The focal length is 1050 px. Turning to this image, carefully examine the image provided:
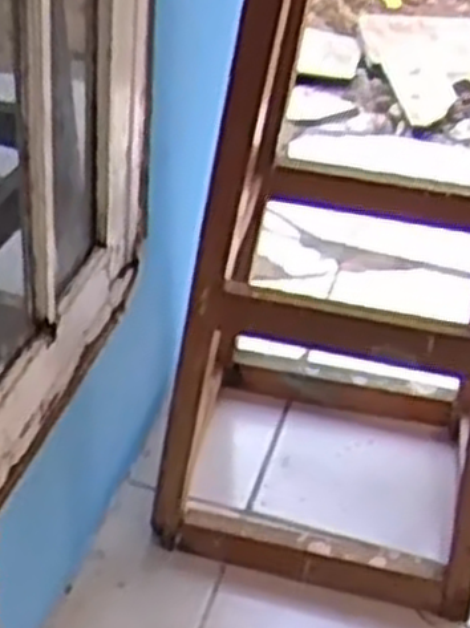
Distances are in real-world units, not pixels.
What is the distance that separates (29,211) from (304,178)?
1.657ft

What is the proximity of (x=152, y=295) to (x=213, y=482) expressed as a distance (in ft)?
1.337

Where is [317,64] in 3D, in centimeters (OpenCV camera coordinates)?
(20.1, -61.3, 277.2)

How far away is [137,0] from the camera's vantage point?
1.030 meters

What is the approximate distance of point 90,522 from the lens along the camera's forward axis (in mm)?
1193

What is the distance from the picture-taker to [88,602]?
1.137 meters

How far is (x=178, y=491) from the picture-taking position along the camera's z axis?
3.812 ft

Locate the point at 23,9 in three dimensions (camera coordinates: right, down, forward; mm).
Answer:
(-158, -223, 811)

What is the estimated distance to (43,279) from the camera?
942 mm

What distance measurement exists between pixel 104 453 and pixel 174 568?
6.22 inches

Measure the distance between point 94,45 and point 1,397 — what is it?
1.099 feet

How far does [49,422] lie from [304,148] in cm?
127.6

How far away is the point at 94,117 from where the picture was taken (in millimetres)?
1025

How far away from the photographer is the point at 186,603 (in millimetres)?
1151

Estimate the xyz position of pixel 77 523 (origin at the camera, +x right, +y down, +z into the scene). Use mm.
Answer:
(-178, 236, 1164)

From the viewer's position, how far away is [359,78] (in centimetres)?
269.5

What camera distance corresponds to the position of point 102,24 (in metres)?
0.989
